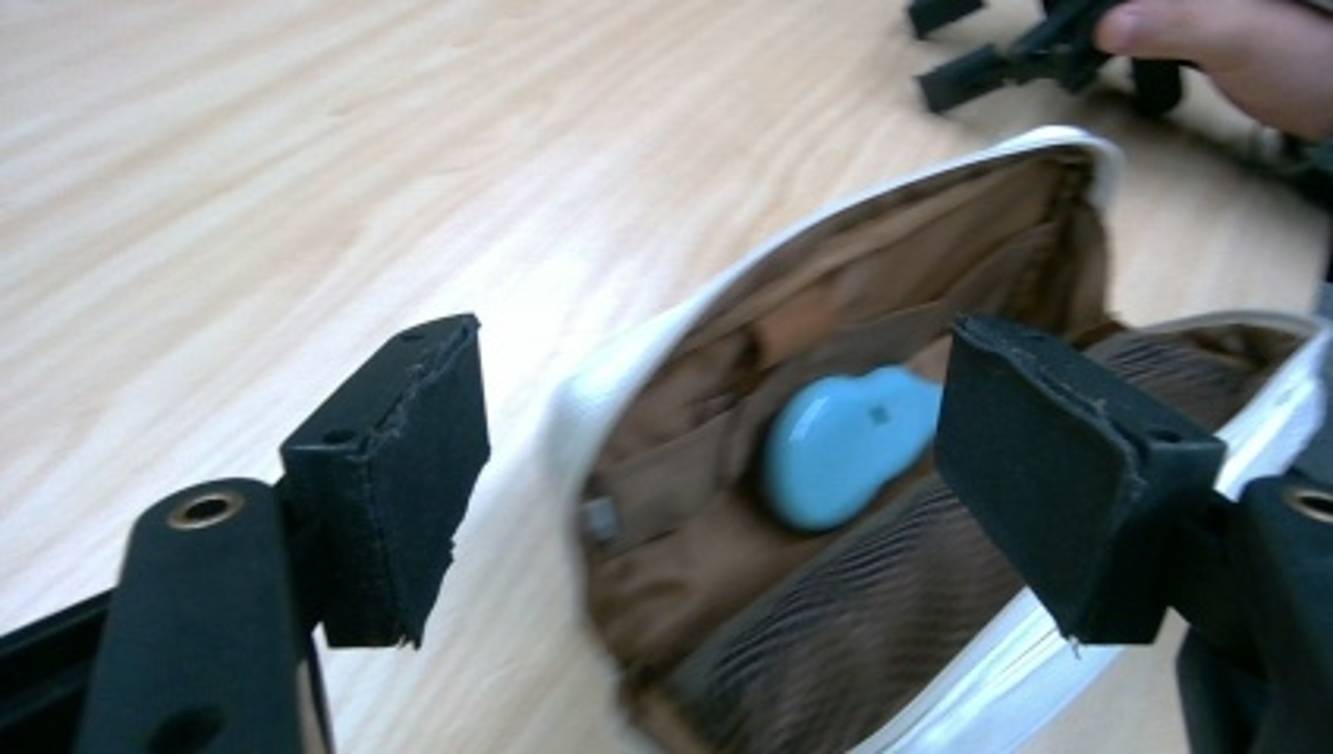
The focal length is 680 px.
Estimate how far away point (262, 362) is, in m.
0.246
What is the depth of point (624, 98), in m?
0.348
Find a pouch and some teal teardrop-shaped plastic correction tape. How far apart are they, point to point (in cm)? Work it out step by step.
Pouch: at (862, 636), depth ≈ 15.3 cm
Teal teardrop-shaped plastic correction tape: at (853, 428), depth ≈ 21.2 cm
Difference in the image plane ≈ 4.5 cm
Depth difference = 21.2 - 15.3 = 5.9 cm
Distance = sqrt(difference in the image plane^2 + depth difference^2) = sqrt(4.5^2 + 5.9^2) = 7.4 cm
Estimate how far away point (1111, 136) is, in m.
0.382
